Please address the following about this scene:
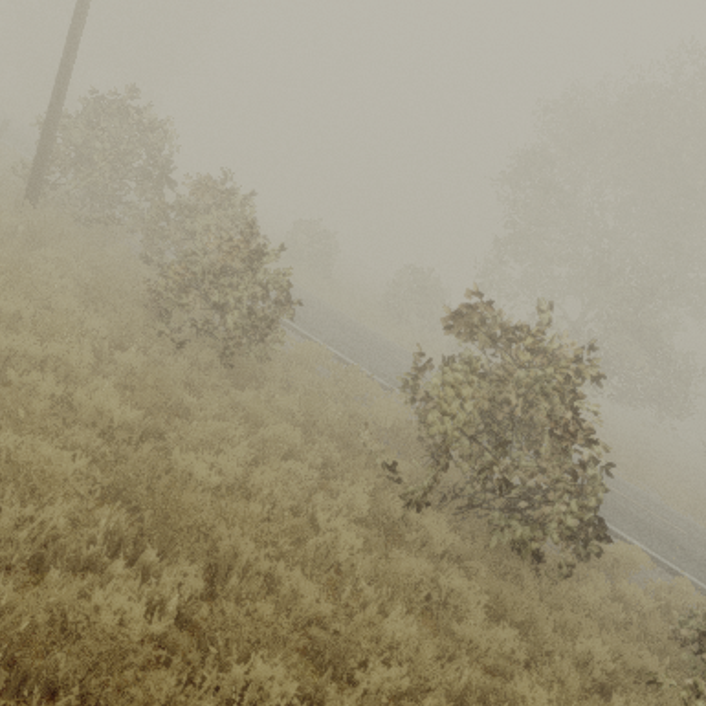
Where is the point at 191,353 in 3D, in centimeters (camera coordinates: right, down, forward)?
(-260, -8, 1011)

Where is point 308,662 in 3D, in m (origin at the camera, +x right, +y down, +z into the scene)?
(-0.33, 2.56, 5.44)

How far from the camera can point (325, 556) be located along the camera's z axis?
685 cm

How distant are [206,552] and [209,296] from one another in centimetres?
585

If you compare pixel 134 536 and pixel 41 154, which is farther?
pixel 41 154

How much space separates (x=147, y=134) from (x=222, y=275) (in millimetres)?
6554

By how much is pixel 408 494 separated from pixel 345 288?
78.0 ft

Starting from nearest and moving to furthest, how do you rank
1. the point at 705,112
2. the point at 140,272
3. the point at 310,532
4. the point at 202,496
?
the point at 202,496, the point at 310,532, the point at 140,272, the point at 705,112

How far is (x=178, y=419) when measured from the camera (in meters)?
8.28

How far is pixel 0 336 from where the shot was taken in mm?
7046

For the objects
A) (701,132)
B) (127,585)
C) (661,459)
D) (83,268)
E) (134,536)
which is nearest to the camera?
(127,585)

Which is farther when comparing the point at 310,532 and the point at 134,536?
the point at 310,532

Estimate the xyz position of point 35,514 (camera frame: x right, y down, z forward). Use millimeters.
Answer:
(-2315, 1142, 4857)

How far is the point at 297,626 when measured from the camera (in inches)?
219

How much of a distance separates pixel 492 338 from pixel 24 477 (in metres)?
5.52

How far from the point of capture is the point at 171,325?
11.2 metres

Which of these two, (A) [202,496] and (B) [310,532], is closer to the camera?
(A) [202,496]

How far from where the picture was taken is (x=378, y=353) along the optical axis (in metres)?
18.3

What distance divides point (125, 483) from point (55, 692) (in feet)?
7.09

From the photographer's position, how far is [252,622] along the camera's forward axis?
4.68 m

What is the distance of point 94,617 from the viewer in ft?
12.9

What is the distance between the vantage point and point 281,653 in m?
4.41
